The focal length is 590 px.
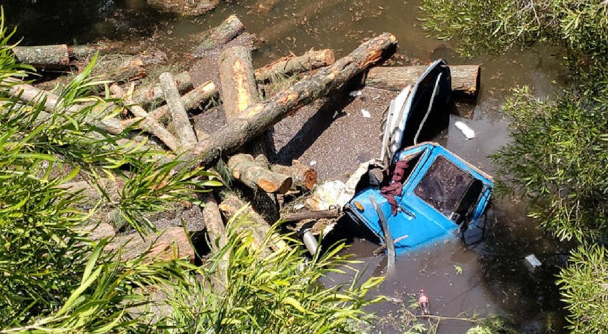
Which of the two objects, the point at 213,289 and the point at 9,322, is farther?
the point at 213,289

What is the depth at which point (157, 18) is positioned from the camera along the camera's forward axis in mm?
11961

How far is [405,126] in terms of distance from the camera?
8586 millimetres

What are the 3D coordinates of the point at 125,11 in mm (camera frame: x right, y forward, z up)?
(-3682, 12195, 3201)

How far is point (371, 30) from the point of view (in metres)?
11.4

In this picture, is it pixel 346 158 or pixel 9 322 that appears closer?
pixel 9 322

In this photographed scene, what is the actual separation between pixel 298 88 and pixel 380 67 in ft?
6.49

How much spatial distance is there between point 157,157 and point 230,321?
16.3ft

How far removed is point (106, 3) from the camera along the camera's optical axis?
12.4 m

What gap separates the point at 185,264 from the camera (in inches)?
139

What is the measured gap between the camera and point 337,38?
11391 mm

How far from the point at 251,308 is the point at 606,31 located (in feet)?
12.0

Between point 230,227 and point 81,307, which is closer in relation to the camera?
point 81,307

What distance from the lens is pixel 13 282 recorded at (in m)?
3.07

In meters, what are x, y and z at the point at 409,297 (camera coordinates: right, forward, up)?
(1.42, 8.00, -1.77)

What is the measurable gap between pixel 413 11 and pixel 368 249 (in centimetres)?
547

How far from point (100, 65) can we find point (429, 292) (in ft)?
22.0

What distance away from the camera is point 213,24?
11859 millimetres

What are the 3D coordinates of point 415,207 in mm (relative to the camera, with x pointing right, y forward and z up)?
(1514, 8047, -546)

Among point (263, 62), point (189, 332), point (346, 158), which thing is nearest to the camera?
point (189, 332)

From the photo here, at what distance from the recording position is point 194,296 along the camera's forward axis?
3.74 m

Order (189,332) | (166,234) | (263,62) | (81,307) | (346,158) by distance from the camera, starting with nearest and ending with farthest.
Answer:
(81,307) < (189,332) < (166,234) < (346,158) < (263,62)

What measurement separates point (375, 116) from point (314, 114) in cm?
104
